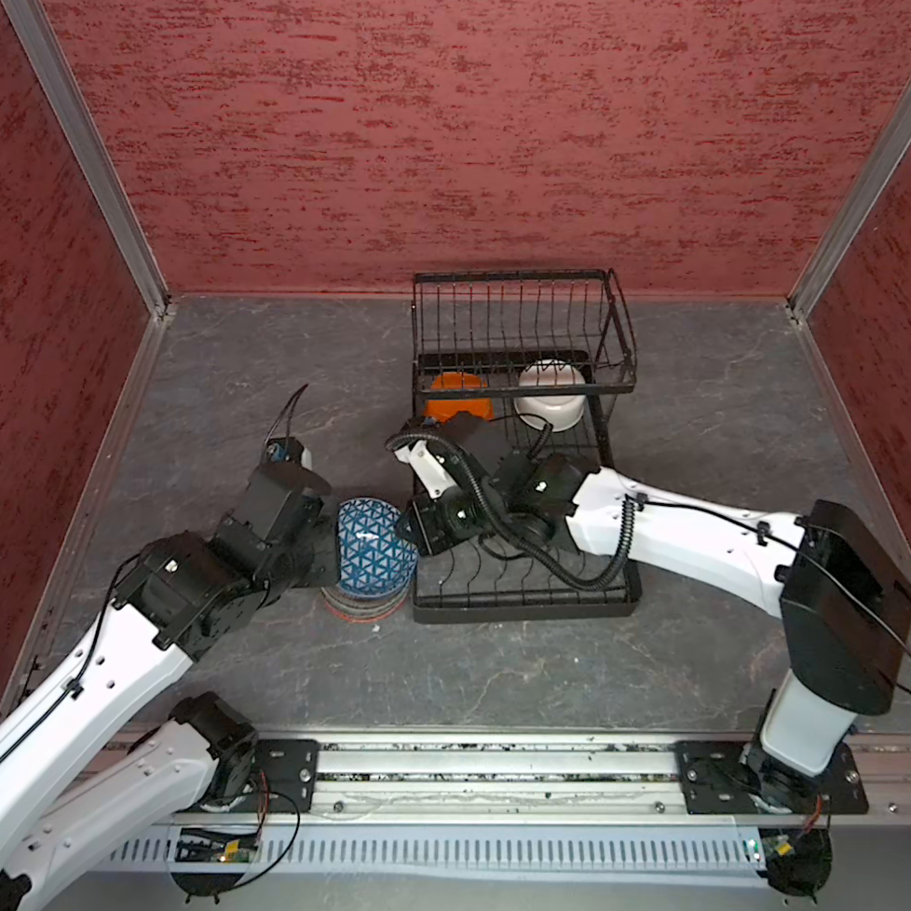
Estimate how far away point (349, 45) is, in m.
0.907
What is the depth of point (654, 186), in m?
1.082
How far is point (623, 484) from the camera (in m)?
0.579
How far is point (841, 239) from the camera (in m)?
1.153
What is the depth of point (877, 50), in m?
0.928
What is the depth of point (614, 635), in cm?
85.7
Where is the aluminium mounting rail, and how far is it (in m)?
(362, 778), 0.763 m
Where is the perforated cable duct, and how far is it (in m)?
(730, 846), 0.717 m
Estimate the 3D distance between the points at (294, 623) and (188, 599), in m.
0.414
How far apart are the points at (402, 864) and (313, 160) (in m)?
0.920
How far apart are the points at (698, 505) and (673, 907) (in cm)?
110.6
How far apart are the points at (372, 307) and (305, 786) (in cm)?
74.6
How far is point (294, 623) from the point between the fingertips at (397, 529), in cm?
19.8
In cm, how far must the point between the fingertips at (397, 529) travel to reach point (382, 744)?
24.6
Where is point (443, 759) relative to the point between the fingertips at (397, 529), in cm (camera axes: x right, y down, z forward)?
5.6, 25.2, -4.1
